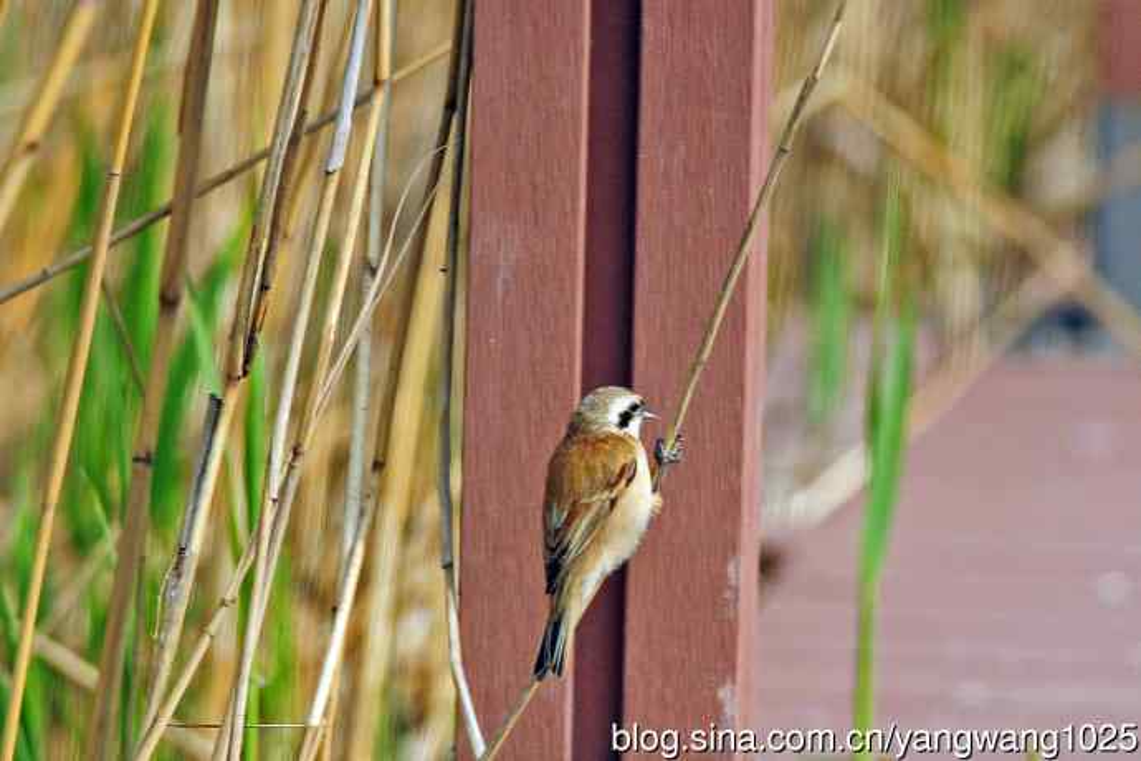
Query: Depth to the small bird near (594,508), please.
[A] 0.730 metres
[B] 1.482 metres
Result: A
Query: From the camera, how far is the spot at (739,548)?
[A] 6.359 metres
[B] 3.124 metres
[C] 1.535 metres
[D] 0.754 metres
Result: D
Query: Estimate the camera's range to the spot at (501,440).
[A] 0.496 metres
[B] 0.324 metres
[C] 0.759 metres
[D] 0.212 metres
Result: C
